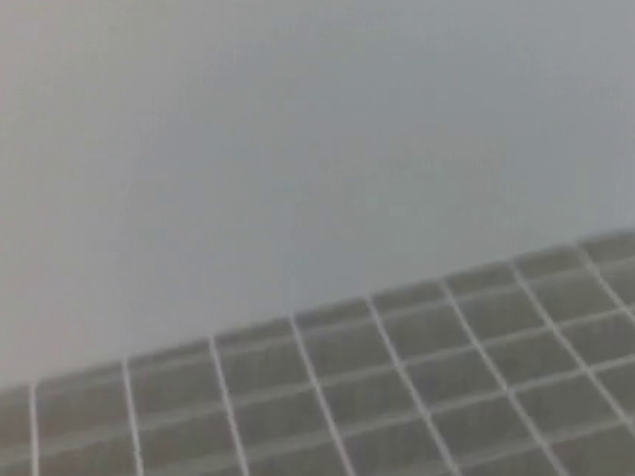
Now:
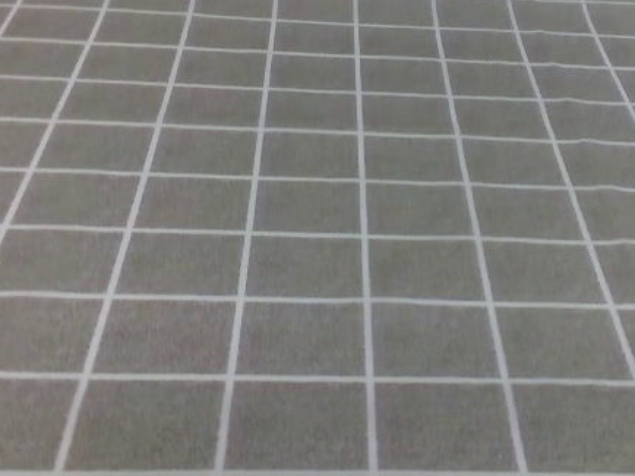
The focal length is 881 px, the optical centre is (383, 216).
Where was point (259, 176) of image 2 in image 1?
out of view
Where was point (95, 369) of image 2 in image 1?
out of view
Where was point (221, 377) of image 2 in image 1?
out of view
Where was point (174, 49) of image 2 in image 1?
out of view
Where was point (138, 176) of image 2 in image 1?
out of view
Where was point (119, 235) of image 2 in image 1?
out of view
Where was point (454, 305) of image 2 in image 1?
out of view
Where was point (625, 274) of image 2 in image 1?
out of view
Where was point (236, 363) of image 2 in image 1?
out of view
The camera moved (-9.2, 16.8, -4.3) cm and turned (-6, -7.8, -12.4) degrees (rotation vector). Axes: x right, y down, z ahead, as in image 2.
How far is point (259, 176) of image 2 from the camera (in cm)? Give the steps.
Same point in image 1: out of view, so can't triangulate
Depth by eye ≈ 40.0 cm
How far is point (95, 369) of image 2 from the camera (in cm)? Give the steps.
Same point in image 1: out of view, so can't triangulate
Depth by eye ≈ 30.4 cm
